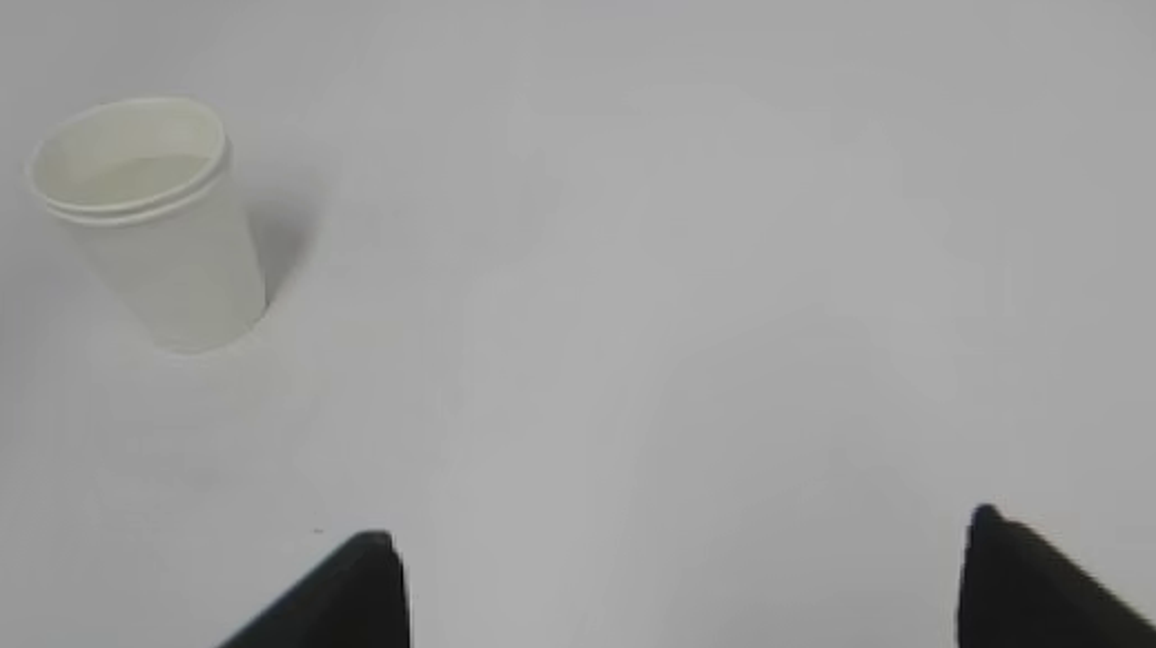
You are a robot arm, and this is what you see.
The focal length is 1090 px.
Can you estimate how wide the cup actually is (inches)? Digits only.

2.5

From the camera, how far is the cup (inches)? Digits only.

17.3

